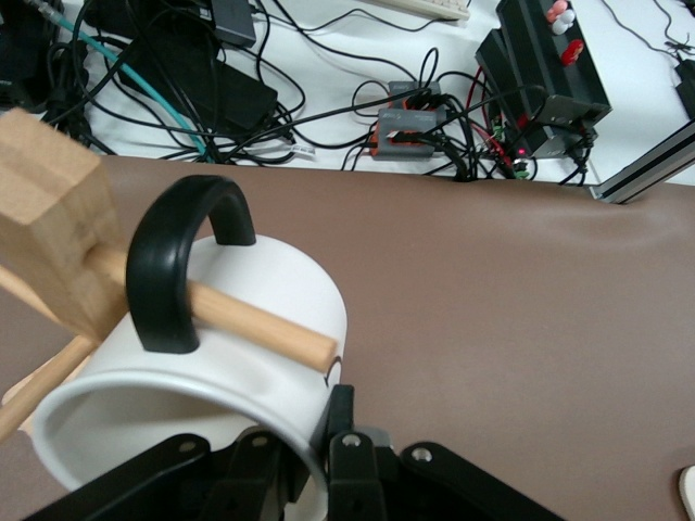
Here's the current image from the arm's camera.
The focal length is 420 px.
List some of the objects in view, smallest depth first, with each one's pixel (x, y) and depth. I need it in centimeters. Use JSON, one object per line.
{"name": "white object", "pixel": [129, 398], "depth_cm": 16.5}
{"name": "black power supply", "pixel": [226, 100], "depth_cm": 52.6}
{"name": "white object", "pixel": [558, 27], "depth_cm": 67.3}

